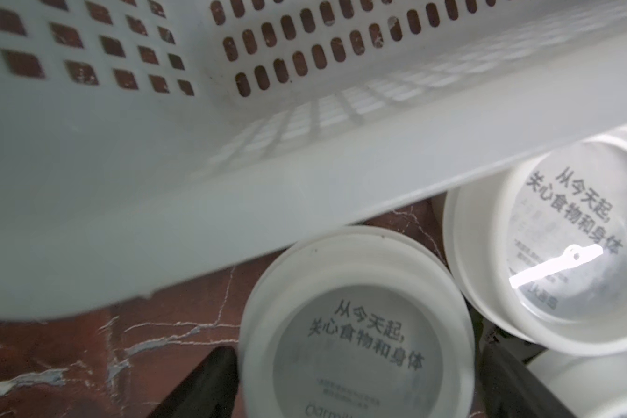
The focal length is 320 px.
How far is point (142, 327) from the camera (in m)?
0.161
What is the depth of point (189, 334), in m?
0.163
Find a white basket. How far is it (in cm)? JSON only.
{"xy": [46, 227], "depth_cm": 5.7}
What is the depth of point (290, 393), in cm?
9.2
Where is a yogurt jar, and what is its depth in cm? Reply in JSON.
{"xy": [357, 343], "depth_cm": 9.3}
